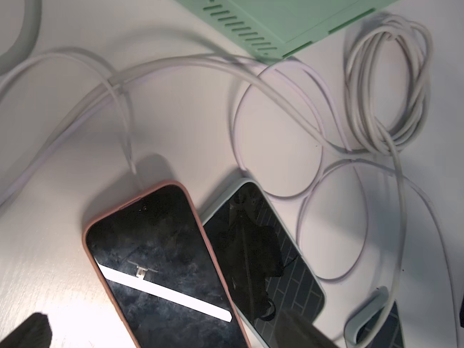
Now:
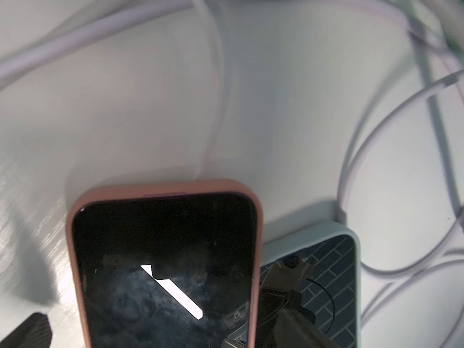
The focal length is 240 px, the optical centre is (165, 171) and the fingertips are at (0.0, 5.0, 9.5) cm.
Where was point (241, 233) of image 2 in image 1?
[181, 205]
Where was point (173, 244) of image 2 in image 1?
[148, 226]
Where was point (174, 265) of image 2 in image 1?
[152, 240]
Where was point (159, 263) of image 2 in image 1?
[143, 242]
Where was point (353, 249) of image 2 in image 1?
[258, 188]
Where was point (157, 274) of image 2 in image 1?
[144, 252]
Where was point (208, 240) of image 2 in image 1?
[164, 218]
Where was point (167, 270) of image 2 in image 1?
[150, 246]
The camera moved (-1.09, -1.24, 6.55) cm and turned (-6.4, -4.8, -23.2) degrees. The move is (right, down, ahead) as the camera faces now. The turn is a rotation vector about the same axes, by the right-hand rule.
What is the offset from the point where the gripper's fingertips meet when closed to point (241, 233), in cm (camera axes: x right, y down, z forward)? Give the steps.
In image 1: (181, 205)
Lens distortion: small
With the camera's turn undone = (181, 205) rotated by (6.4, 4.8, 23.2) degrees = (191, 186)
Shift in x = 191 - 241 = -50 px
Pixels from centre = 191 - 165 = 26 px
Depth = (focal length * move right - pixels from centre * move ahead) / shift = (240 * (-1.09) - 26 * 6.55) / (-50) = (-261.6 - 170.3) / (-50) = -431.9 / (-50) = 8.6 cm
Right of the camera = (x - centre x) * depth / focal length = (241 - 165) * 8.6 / 240 = 2.7 cm
Down from the camera = (y - centre y) * depth / focal length = (233 - 171) * 8.6 / 240 = 2.2 cm
From the fingertips = (right, down, depth) - fingertips = (2.7, 2.2, 8.6) - (0.0, 5.0, 9.5) = (2.7, -2.8, -0.9) cm
Is that point where the fingertips would close? no
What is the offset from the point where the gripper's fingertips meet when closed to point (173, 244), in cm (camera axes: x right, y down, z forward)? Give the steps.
In image 1: (148, 226)
Lens distortion: small
With the camera's turn undone = (148, 226) rotated by (6.4, 4.8, 23.2) degrees = (153, 192)
Shift in y = 192 - 244 = -52 px
Pixels from centre = 192 - 171 = 21 px
Depth = (focal length * move down - pixels from centre * move ahead) / shift = (240 * (-1.24) - 21 * 6.55) / (-52) = (-297.6 - 137.55) / (-52) = -435.15 / (-52) = 8.4 cm
Right of the camera ≈ 0.3 cm
Down from the camera ≈ 2.4 cm
From the fingertips = (right, down, depth) - fingertips = (0.3, 2.4, 8.4) - (0.0, 5.0, 9.5) = (0.3, -2.6, -1.1) cm
Is that point where the fingertips would close? no
